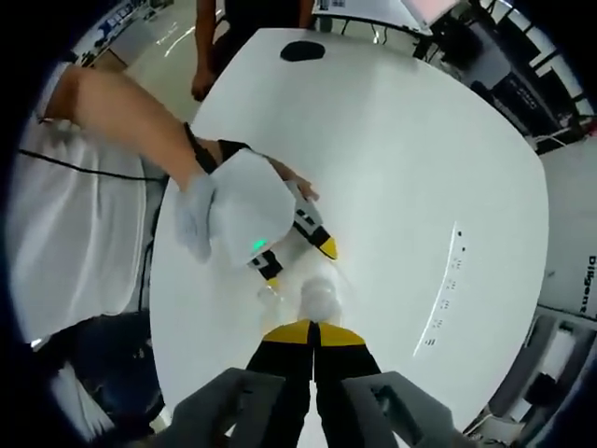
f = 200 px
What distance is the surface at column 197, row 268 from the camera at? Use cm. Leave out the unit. 30.3
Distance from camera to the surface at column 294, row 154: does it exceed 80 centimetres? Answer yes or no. no
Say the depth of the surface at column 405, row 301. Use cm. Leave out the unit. 31.0
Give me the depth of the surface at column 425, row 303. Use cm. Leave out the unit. 31.1
